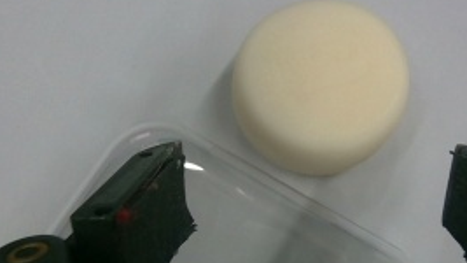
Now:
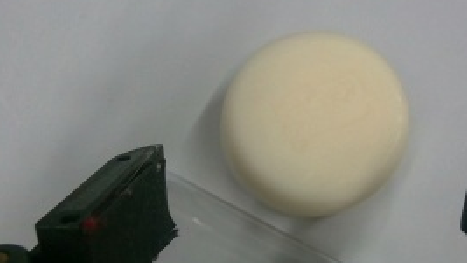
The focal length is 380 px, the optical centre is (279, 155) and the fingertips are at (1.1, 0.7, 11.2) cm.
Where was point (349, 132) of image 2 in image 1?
[351, 88]
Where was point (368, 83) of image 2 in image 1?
[371, 45]
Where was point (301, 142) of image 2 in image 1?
[306, 96]
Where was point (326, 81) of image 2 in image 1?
[331, 42]
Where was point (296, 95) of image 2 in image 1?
[303, 54]
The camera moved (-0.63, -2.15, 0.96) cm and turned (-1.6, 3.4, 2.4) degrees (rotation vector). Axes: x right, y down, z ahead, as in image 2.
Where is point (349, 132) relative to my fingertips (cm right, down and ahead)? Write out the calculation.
Same point in image 1: (351, 88)
Lens distortion: small
Without the rotation = (351, 88) rotated by (1.6, -3.4, -2.4) degrees = (325, 75)
Shift in y = 75 − 132 = -57 px
Pixels from centre = 75 − 155 = -80 px
Depth = (focal length × move down − pixels from centre × move ahead) ÷ shift = (380 × (-2.15) − (-80) × 0.96) ÷ (-57) = (-817 − (-76.8)) ÷ (-57) = -740.2 ÷ (-57) = 13.0 cm
Right of the camera = (x − centre x) × depth ÷ focal length = (349 − 279) × 13.0 ÷ 380 = 2.4 cm
Down from the camera = (y − centre y) × depth ÷ focal length = (132 − 155) × 13.0 ÷ 380 = -0.8 cm
Offset = (right, down, depth) − fingertips = (2.4, -0.8, 13.0) − (1.1, 0.7, 11.2) = (1.3, -1.5, 1.8) cm
Between the fingers? no
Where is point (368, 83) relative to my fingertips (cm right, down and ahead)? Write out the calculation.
Same point in image 1: (371, 45)
Lens distortion: small
Without the rotation = (371, 45) rotated by (1.6, -3.4, -2.4) degrees = (343, 32)
Shift in y = 32 − 83 = -51 px
Pixels from centre = 32 − 155 = -123 px
Depth = (focal length × move down − pixels from centre × move ahead) ÷ shift = (380 × (-2.15) − (-123) × 0.96) ÷ (-51) = (-817 − (-118.08)) ÷ (-51) = -698.92 ÷ (-51) = 13.7 cm
Right of the camera = (x − centre x) × depth ÷ focal length = (368 − 279) × 13.7 ÷ 380 = 3.2 cm
Down from the camera = (y − centre y) × depth ÷ focal length = (83 − 155) × 13.7 ÷ 380 = -2.6 cm
Offset = (right, down, depth) − fingertips = (3.2, -2.6, 13.7) − (1.1, 0.7, 11.2) = (2.1, -3.3, 2.5) cm
Between the fingers? no
